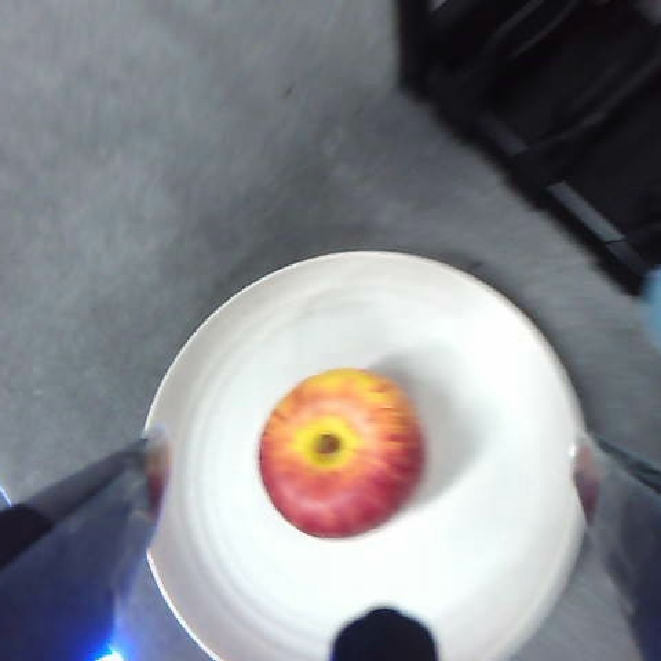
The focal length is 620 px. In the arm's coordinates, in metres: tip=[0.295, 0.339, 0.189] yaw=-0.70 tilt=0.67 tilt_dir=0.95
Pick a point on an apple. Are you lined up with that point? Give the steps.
Apple: at (340, 450)
Going straight down, the gripper lands at: (388, 477)
Gap right in the picture ≈ -0.018 m
Gap up in the picture ≈ 0.010 m
Picture right, in the arm's axes = (cos(yaw), sin(yaw)) = (cos(-0.70), sin(-0.70)) = (0.765, -0.644)
Picture up, in the arm's axes = (-sin(yaw), cos(yaw)) = (0.644, 0.765)
Move = gap right × picture right + gap up × picture up = -0.018 × (0.765, -0.644) + 0.010 × (0.644, 0.765) = (-0.007, 0.019) m
New position = tip + move = (0.295, 0.339) + (-0.007, 0.019) = (0.288, 0.358) m
Length of the move = √((-0.007)² + 0.019²) = 0.02025 m
Lined up (within 0.02 m)? 0.02025 ≥ 0.02, so no
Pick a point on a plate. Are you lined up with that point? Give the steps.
Plate: at (474, 357)
Going straight down, the gripper lands at: (388, 477)
Gap right in the picture ≈ 0.041 m
Gap up in the picture ≈ 0.060 m
Picture right, in the arm's axes = (cos(yaw), sin(yaw)) = (cos(-0.70), sin(-0.70)) = (0.765, -0.644)
Picture up, in the arm's axes = (-sin(yaw), cos(yaw)) = (0.644, 0.765)
Move = gap right × picture right + gap up × picture up = 0.041 × (0.765, -0.644) + 0.060 × (0.644, 0.765) = (0.070, 0.019) m
New position = tip + move = (0.295, 0.339) + (0.070, 0.019) = (0.365, 0.358) m
Length of the move = √(0.070² + 0.019²) = 0.073 m
Lined up (within 0.02 m)? 0.073 ≥ 0.02, so no
